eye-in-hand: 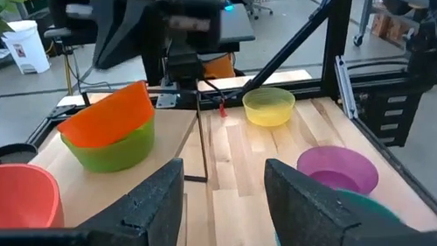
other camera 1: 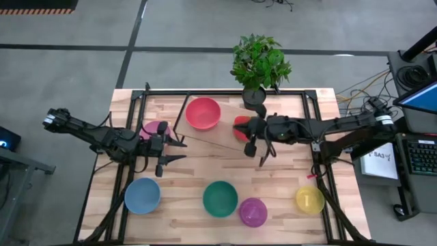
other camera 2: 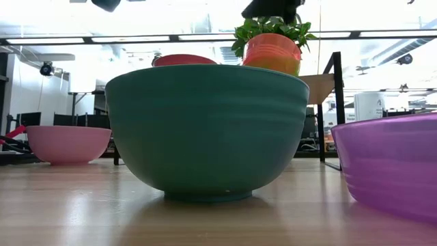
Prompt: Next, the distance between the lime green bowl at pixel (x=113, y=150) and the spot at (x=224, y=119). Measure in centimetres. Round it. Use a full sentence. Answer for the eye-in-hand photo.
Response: The straight-line distance between the lime green bowl at pixel (x=113, y=150) and the spot at (x=224, y=119) is 40cm.

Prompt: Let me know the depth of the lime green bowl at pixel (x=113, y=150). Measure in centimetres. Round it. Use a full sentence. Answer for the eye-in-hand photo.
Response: The distance from the camera to the lime green bowl at pixel (x=113, y=150) is 32cm.

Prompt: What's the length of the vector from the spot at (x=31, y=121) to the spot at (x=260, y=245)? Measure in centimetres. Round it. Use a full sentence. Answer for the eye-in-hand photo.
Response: The distance from the spot at (x=31, y=121) to the spot at (x=260, y=245) is 276cm.

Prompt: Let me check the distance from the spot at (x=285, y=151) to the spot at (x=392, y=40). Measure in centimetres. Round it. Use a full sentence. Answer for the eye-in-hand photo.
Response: Taking depth into account, the spot at (x=285, y=151) and the spot at (x=392, y=40) are 329cm apart.

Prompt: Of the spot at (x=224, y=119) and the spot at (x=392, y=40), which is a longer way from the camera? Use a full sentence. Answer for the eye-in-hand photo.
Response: Given the spot at (x=224, y=119) and the spot at (x=392, y=40), the farther one from the lens is the spot at (x=392, y=40).

